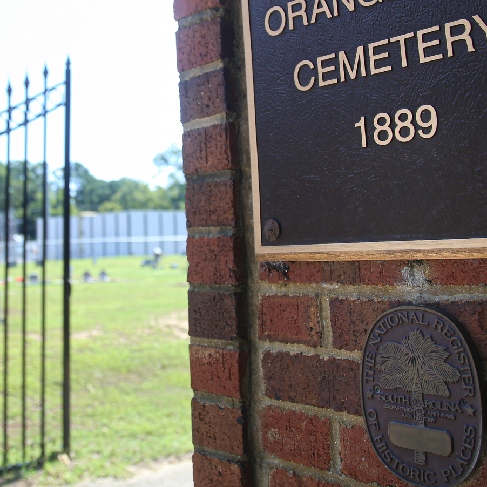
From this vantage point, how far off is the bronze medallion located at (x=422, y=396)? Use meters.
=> Roughly 0.633 m from the viewpoint.
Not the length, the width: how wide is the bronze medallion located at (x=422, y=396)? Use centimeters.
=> Just about 11.1 cm.
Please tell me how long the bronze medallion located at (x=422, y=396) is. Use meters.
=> Maybe 0.171 m.
